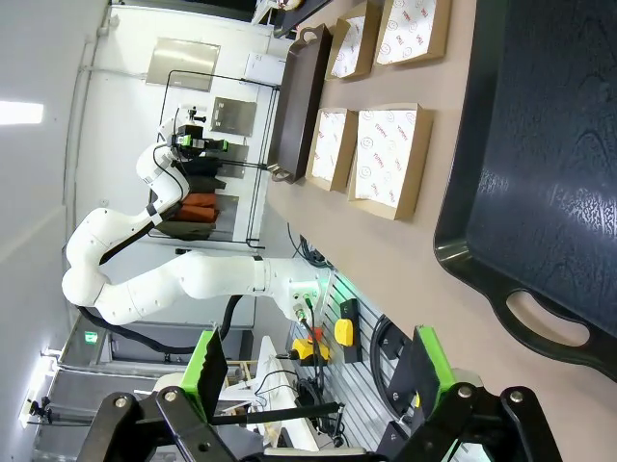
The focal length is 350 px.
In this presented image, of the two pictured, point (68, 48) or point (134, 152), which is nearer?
point (68, 48)

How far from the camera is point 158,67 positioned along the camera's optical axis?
11.631 ft

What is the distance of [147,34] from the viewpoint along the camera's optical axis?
338.5cm

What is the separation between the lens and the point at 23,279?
2424mm

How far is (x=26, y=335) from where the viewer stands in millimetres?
2421

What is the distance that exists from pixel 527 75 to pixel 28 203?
11.608 ft

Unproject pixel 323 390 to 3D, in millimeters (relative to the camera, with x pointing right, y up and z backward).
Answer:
(39, -417, -896)

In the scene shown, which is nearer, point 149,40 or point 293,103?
point 293,103

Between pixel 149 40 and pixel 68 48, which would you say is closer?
pixel 68 48

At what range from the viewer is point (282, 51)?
3920 millimetres

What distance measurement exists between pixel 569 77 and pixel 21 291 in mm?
3616

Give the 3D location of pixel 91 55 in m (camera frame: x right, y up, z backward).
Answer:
(-2.579, 2.168, -3.154)

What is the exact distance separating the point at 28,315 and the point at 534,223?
12.125 feet

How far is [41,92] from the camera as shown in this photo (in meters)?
2.304

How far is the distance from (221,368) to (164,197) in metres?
0.871

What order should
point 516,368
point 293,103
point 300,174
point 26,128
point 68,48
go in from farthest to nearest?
point 68,48 → point 26,128 → point 293,103 → point 300,174 → point 516,368

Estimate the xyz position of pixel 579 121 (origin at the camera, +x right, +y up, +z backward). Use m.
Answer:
(0.216, 0.093, -0.208)

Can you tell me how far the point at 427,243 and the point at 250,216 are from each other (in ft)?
13.517

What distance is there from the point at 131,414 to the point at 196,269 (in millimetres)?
815

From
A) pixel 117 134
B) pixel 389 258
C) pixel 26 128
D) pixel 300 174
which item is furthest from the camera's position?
pixel 117 134

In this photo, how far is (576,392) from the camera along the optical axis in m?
0.197

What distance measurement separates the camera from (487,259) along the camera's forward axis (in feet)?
0.987

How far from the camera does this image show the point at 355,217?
0.562 m
